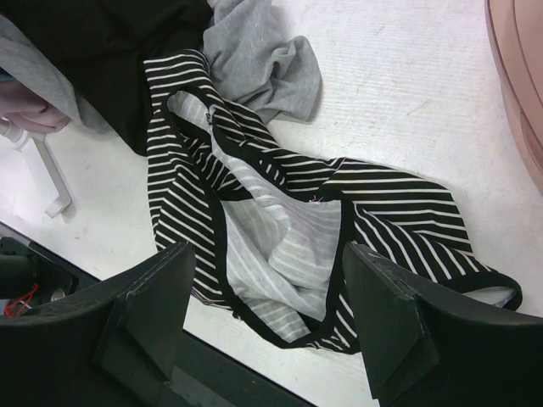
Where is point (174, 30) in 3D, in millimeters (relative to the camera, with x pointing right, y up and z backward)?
(-113, 203, -391)

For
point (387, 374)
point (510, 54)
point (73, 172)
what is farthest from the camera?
point (73, 172)

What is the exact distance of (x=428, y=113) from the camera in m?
0.313

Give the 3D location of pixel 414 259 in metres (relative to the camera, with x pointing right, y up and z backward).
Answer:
(0.102, -0.041, -0.234)

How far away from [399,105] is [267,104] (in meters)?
0.136

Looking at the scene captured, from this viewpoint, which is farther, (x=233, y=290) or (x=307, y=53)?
(x=307, y=53)

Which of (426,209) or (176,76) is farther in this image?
(176,76)

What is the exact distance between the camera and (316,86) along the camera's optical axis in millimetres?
356

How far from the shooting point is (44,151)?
538mm

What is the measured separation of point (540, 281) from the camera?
0.838 ft

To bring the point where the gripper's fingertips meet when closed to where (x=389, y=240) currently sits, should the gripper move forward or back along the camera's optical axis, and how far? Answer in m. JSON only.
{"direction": "forward", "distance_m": 0.094}

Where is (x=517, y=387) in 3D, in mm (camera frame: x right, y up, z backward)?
(39, -29, -52)

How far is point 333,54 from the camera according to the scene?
1.197 ft

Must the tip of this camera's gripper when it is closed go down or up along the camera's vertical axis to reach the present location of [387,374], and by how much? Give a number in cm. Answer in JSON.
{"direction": "down", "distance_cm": 3.2}

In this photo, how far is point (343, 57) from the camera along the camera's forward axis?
36.0 cm

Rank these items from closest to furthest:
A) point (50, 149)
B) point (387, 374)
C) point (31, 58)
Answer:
point (387, 374) < point (31, 58) < point (50, 149)

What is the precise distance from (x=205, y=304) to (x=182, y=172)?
154 mm

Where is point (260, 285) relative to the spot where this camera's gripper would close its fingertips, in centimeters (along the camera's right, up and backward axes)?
(-0.4, -4.4, -10.3)

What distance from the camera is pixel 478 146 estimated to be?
0.951 ft

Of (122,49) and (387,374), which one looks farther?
(122,49)

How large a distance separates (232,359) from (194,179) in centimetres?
19.3

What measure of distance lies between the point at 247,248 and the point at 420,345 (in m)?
0.195

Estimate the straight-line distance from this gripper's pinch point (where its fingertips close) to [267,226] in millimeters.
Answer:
137

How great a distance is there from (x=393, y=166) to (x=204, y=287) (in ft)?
0.687

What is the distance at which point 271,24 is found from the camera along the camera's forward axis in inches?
14.22

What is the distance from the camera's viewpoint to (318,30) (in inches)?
14.92

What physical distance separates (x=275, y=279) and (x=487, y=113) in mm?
236
